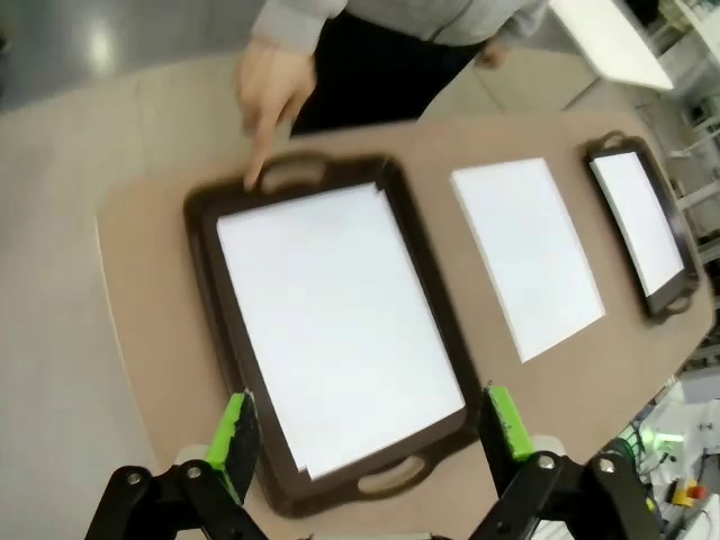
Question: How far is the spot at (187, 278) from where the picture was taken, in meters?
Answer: ~0.445 m

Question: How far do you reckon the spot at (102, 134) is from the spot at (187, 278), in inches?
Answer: ~52.6 in

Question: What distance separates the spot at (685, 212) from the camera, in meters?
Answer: ~2.354 m

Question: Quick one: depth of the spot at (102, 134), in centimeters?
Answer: ~133.9 cm

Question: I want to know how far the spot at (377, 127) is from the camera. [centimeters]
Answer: ~57.3 cm

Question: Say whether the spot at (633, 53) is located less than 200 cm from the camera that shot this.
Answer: Yes

